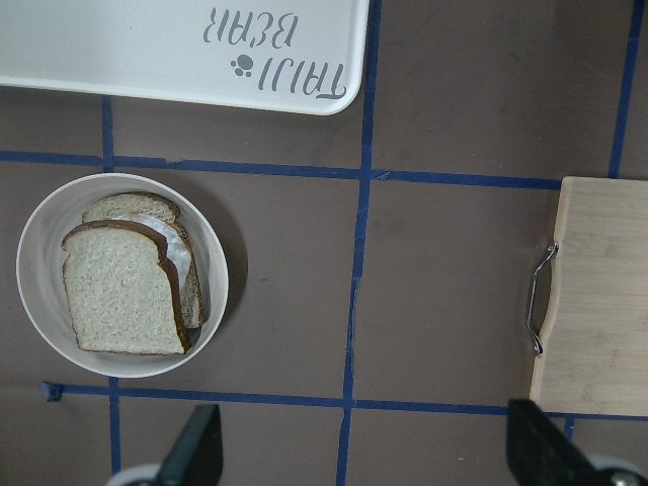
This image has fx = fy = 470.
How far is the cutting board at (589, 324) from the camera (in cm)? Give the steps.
Real size ~ 23.7 cm
Opposite edges: (589, 178), (589, 412)
Size in pixels = 412 - 178 = 234 px
Distance = focal length * real size / size in pixels = 470 * 23.7 / 234 = 47.6 cm
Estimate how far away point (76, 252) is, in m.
0.41
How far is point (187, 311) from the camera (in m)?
0.45
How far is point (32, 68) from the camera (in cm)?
42.7
